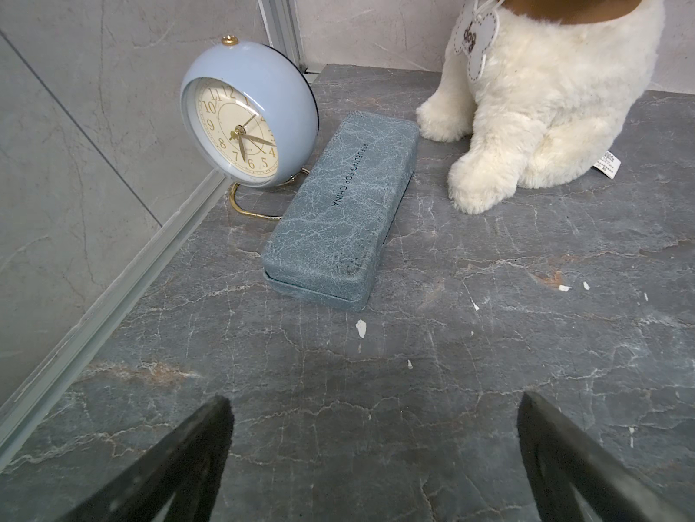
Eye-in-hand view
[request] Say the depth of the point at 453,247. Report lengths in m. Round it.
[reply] About 0.20 m
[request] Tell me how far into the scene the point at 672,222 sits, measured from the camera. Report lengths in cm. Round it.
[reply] About 19 cm
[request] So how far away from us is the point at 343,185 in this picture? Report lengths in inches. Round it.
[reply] About 8 in
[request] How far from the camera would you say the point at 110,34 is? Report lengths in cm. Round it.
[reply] About 24 cm
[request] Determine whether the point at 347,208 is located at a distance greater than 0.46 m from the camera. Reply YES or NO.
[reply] NO
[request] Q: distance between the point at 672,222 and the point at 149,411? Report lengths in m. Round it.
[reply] About 0.35 m
